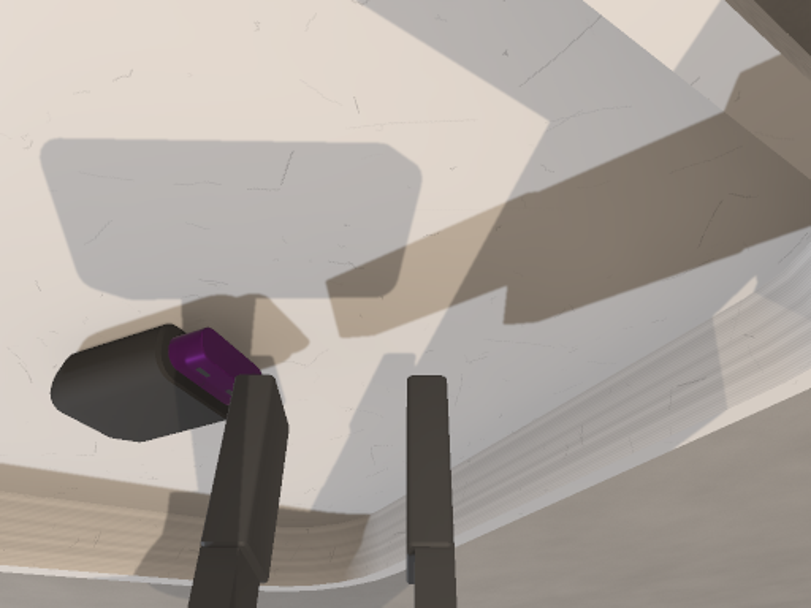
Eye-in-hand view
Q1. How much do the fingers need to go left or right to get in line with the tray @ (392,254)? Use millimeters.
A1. right by 10 mm

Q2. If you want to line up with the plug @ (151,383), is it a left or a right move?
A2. left

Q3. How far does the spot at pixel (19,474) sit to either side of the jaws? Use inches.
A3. left by 4 in

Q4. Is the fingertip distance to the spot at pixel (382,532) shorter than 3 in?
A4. no

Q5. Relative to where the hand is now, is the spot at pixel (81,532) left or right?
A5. left

